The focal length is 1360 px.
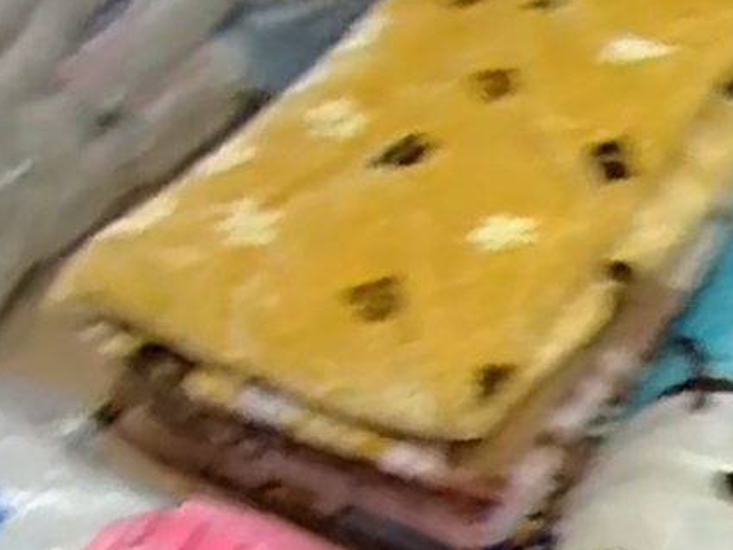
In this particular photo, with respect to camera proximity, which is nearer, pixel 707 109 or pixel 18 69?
pixel 707 109

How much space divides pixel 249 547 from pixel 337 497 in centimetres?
13.8

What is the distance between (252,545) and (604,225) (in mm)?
386

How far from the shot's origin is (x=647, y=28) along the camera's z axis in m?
1.298

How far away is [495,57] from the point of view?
53.55 inches

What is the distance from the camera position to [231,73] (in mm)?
2254

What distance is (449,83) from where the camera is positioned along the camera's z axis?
52.84 inches

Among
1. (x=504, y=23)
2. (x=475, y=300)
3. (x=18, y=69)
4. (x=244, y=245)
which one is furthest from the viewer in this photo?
(x=18, y=69)

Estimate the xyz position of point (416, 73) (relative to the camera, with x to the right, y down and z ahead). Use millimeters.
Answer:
(51, -200, 1362)

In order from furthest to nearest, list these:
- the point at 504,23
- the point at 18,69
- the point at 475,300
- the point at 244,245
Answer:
the point at 18,69 → the point at 504,23 → the point at 244,245 → the point at 475,300

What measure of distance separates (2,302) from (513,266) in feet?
3.728

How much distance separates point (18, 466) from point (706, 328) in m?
0.648

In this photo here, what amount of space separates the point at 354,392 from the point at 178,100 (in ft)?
3.985

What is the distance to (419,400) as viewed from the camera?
102.2 centimetres

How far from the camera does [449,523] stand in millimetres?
1166

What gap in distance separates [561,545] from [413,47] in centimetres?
55.2

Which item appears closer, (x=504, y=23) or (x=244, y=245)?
(x=244, y=245)

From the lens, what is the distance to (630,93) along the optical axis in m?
1.241

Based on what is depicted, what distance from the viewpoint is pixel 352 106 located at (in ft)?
4.332

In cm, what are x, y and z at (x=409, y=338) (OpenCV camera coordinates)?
(3.4, 5.0, 106.7)

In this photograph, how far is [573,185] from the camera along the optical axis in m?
1.162

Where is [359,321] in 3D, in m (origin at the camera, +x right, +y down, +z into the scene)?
(-0.004, 0.037, 1.090)
